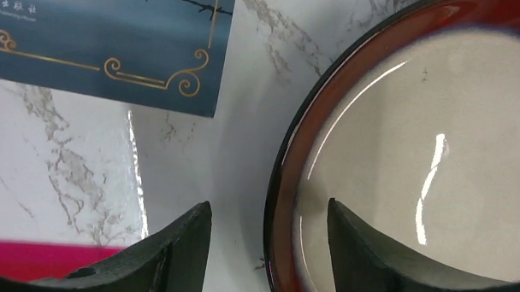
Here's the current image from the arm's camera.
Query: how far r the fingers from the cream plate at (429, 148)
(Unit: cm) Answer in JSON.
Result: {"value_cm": 8.4}
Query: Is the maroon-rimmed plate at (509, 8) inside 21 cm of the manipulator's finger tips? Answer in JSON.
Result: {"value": true}
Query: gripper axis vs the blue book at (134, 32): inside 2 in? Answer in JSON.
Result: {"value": false}
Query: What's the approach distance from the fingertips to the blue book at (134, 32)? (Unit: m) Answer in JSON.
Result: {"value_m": 0.024}
